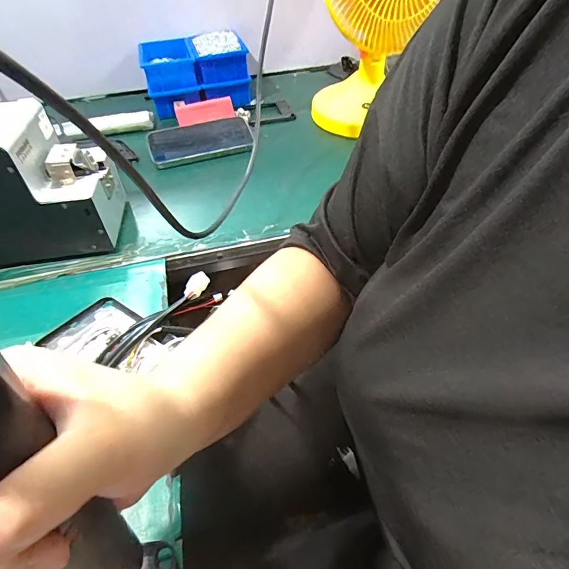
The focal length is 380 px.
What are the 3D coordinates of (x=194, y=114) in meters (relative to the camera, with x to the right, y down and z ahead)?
(-0.157, -0.297, 0.657)

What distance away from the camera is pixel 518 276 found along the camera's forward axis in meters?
0.178

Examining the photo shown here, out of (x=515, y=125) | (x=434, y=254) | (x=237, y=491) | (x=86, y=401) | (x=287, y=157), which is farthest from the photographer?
(x=287, y=157)

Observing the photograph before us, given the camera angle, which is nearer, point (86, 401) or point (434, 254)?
point (86, 401)

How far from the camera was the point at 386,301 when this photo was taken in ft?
0.806

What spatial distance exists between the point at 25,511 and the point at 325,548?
1.010 feet

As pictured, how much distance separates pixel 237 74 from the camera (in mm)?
734

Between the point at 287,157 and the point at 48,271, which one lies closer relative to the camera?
the point at 48,271

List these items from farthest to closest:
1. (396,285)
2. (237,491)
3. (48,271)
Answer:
1. (48,271)
2. (237,491)
3. (396,285)

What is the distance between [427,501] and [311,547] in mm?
177

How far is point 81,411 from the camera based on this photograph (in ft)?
0.478

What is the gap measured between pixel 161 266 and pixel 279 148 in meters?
0.296

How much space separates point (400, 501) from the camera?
0.247 m

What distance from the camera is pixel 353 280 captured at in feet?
1.001

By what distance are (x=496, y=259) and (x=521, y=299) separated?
0.022 m

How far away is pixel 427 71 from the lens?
21.6 centimetres

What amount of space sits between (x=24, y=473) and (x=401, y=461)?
0.659ft

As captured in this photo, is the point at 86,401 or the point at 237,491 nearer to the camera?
the point at 86,401

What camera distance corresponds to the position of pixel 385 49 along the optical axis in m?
0.581

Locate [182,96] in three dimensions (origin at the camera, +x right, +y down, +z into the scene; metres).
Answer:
(-0.197, -0.363, 0.729)

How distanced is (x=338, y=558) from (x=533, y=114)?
0.362 metres

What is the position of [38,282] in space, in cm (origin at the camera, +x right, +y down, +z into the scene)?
(-28.1, -0.3, 43.2)

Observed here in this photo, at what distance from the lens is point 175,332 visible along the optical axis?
366 mm
